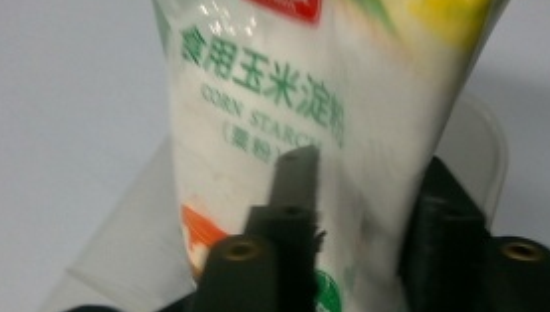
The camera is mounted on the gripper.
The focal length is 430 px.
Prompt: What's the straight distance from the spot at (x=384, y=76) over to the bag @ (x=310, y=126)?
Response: About 2.4 centimeters

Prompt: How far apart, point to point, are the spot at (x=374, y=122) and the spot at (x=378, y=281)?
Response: About 3.4 centimeters

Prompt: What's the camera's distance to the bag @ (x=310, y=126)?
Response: About 9.7 centimeters

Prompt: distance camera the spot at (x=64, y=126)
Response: About 32.2 centimeters

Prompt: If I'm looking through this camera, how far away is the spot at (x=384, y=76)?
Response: About 7.8 centimeters

